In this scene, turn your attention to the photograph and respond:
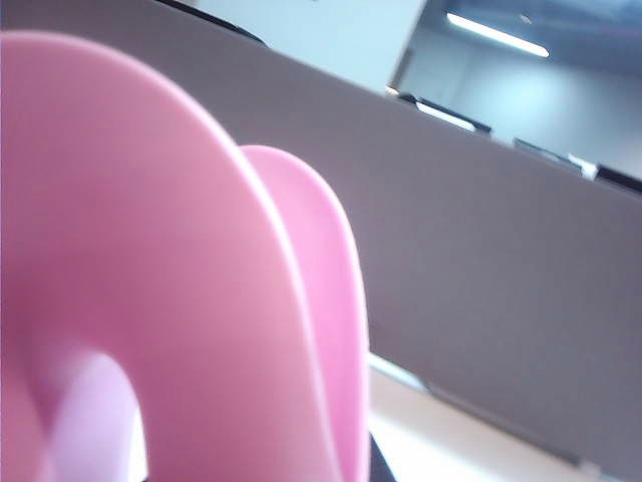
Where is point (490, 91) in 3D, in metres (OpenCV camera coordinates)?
(1.220, -1.102, 3.424)

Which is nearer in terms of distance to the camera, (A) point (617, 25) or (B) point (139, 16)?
(B) point (139, 16)

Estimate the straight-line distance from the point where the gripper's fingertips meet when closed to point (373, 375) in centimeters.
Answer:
56.1

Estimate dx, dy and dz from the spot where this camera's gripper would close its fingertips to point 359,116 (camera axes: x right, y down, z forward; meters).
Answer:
(0.046, -0.176, 0.422)

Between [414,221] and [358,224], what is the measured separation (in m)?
0.068

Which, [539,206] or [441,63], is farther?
[441,63]

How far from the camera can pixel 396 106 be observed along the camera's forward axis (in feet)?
1.649

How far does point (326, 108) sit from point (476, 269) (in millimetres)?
258

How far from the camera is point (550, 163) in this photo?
1.577 ft

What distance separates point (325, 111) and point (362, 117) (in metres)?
0.044

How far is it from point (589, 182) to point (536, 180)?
5.1cm

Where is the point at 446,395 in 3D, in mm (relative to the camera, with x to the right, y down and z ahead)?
(163, 210, 620)

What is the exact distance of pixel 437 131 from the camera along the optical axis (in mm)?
499

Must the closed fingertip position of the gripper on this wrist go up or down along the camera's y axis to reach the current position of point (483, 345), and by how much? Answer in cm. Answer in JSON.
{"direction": "down", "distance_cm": 9.7}

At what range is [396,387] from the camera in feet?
2.052

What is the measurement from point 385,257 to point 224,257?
1.616 ft

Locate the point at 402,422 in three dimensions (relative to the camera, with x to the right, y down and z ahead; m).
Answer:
(0.092, 0.221, 0.555)

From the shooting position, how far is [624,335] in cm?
52.2

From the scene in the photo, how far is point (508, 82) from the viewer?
3.375m

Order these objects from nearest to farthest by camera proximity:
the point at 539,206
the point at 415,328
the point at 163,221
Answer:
the point at 163,221 → the point at 539,206 → the point at 415,328

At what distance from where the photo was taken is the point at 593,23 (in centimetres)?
307.2

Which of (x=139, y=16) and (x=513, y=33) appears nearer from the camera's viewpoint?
(x=139, y=16)

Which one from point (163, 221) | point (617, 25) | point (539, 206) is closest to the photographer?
point (163, 221)

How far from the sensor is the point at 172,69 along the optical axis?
22.01 inches

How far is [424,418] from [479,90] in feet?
10.906

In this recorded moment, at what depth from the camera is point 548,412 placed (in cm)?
58.3

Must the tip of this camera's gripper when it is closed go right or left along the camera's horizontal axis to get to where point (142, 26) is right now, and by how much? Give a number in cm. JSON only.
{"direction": "left", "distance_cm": 21.4}
